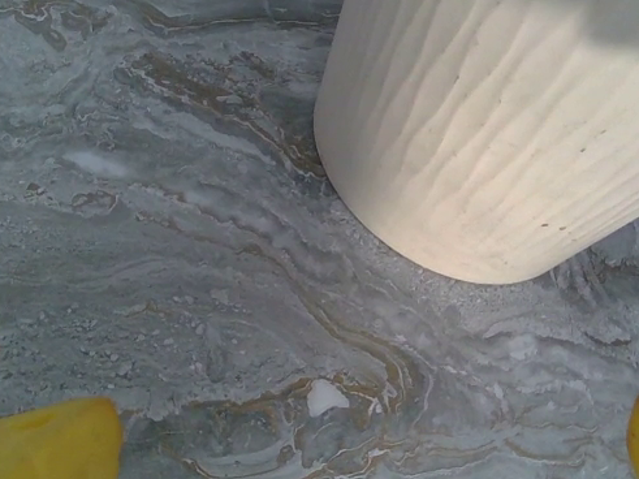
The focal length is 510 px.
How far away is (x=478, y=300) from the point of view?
0.32 metres

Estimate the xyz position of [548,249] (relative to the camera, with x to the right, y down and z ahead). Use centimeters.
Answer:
(12.8, 0.6, 27.5)

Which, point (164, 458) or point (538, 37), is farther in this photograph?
point (164, 458)

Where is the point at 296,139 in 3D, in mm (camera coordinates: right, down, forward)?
(-15, -67, 344)

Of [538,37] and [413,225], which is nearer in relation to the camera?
[538,37]

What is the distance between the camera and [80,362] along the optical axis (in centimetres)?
24.1

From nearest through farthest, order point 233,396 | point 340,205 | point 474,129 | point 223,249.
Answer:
point 474,129 → point 233,396 → point 223,249 → point 340,205

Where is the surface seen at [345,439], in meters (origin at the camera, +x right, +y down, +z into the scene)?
(0.013, 0.099, 0.254)

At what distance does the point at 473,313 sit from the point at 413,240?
2.43 inches

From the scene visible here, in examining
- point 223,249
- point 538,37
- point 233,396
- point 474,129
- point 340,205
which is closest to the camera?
point 538,37

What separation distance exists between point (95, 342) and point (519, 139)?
0.695 ft

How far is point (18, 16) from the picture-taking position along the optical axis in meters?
0.33

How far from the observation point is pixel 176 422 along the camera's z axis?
0.24 meters

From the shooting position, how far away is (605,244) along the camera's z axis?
378 millimetres

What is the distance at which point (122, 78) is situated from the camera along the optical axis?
33.0 cm

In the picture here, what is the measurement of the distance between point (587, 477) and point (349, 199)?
212 mm

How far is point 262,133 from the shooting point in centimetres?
33.9

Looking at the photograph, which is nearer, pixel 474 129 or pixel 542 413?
pixel 474 129

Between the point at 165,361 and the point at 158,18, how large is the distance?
0.807 ft

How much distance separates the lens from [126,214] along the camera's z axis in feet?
0.93

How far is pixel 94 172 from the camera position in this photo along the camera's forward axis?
0.956 feet

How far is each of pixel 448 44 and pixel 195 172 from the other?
0.559ft

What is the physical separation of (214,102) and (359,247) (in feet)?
0.45
